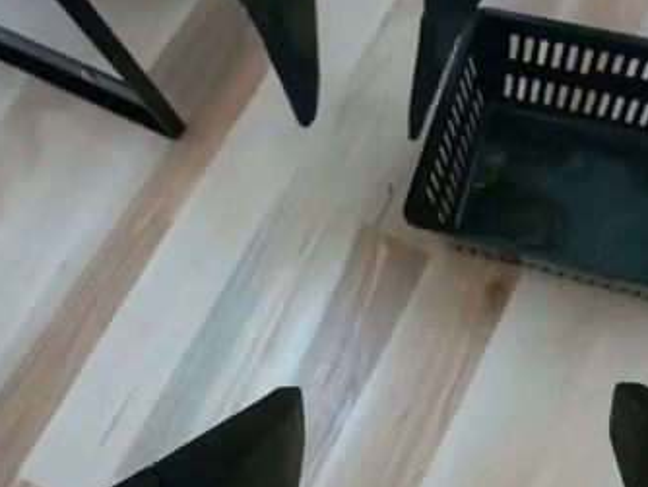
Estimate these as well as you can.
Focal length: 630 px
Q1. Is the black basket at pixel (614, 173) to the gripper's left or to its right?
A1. Right

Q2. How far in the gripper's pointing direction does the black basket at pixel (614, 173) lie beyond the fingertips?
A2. 227 millimeters

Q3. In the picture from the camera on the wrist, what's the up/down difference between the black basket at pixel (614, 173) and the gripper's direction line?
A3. Up: 10 millimeters

